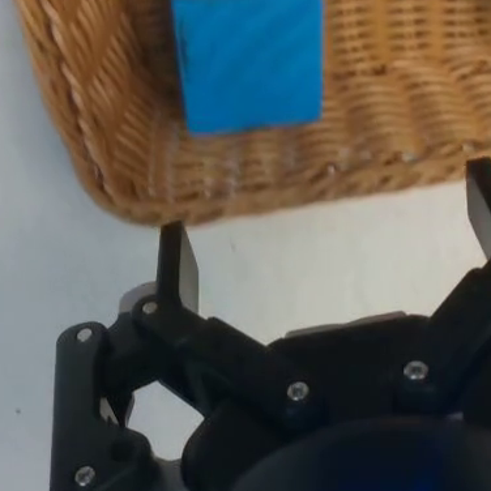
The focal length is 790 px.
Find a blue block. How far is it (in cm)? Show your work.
Position in the image: (248, 43)
Edge pixels: (179, 61), (321, 61)
Apparent size = 321 − 179 = 142 px
True size ≈ 4.9 cm
Distance = focal length × true size ÷ apparent size = 790 × 4.9 ÷ 142 = 27.3 cm
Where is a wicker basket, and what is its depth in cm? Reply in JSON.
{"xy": [440, 76], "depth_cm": 33.5}
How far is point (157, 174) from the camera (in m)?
0.33
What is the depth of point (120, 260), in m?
0.41
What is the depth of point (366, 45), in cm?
32.9
